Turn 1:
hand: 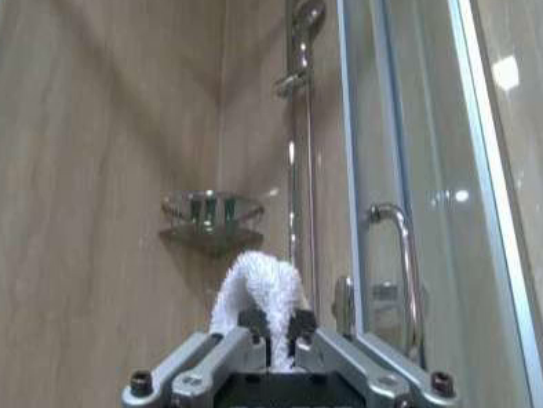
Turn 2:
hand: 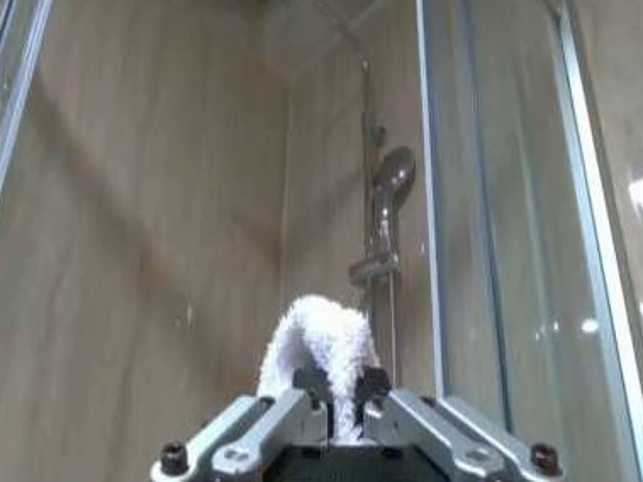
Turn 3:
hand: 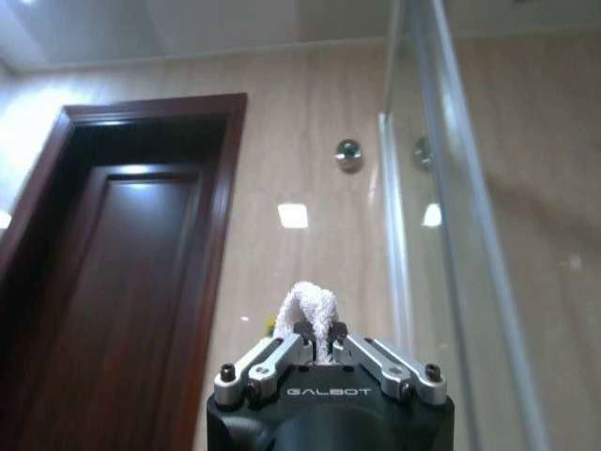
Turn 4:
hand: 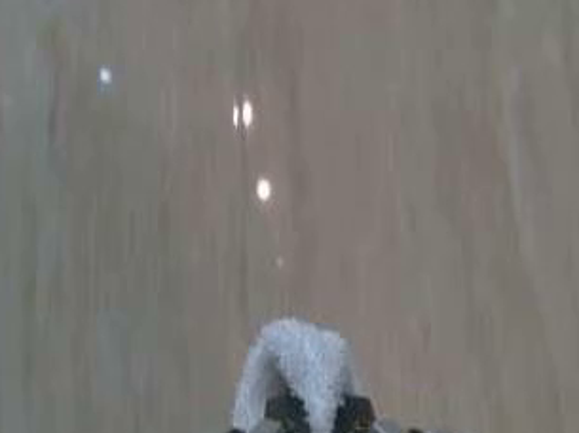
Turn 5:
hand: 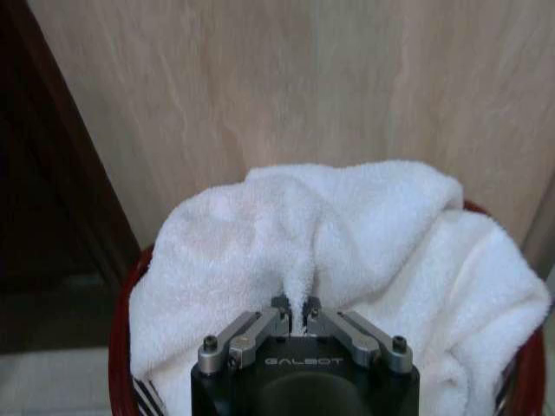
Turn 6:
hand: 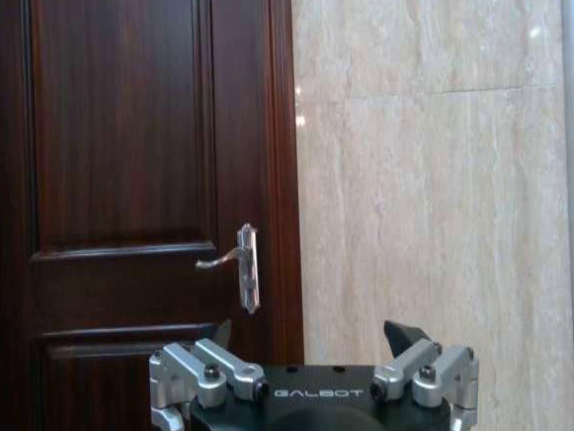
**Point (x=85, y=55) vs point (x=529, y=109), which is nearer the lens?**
Looks like point (x=529, y=109).

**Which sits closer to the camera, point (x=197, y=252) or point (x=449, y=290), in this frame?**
point (x=449, y=290)

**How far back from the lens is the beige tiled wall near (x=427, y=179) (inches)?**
Close to 23.6 inches.

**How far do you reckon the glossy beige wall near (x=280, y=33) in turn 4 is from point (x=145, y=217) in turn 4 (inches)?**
Approximately 3.7 inches.

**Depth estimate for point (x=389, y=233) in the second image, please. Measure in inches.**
Depth: 51.4 inches.

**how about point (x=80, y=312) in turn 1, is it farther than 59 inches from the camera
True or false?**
False.

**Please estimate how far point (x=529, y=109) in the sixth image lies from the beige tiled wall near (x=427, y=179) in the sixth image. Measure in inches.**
Roughly 8.3 inches.

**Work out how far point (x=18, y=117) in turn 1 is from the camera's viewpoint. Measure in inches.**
Somewhere near 43.2 inches.

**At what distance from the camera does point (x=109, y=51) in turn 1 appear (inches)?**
About 52.9 inches from the camera.

